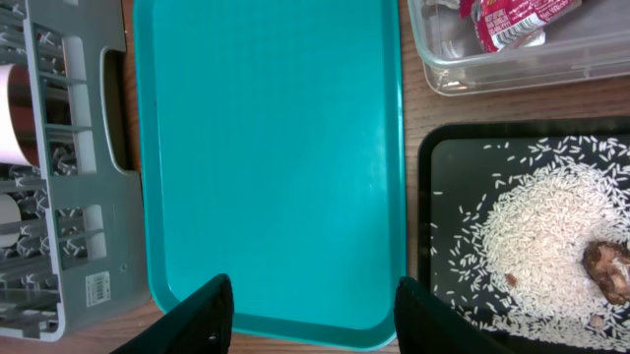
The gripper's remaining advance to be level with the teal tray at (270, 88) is 27.0 cm.
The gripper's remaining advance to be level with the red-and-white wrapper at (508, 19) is 17.0 cm.
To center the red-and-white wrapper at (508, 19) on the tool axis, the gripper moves 13.3 cm right and 7.9 cm up.
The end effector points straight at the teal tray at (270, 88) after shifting 4.6 cm left and 1.6 cm up.
